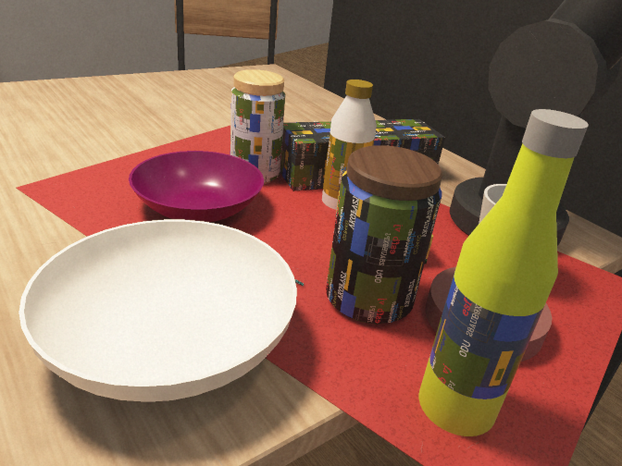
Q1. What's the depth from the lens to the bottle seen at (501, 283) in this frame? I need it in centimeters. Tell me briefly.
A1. 30.9 cm, roughly.

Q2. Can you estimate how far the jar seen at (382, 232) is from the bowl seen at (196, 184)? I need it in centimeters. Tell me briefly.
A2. Best guess: 31.5 cm.

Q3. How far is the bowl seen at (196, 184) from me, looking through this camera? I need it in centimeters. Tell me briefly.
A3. Approximately 65.3 cm.

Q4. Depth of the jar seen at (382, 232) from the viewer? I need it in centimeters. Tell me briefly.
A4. 41.7 cm or so.

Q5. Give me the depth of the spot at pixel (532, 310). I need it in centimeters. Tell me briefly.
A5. Approximately 31.8 cm.

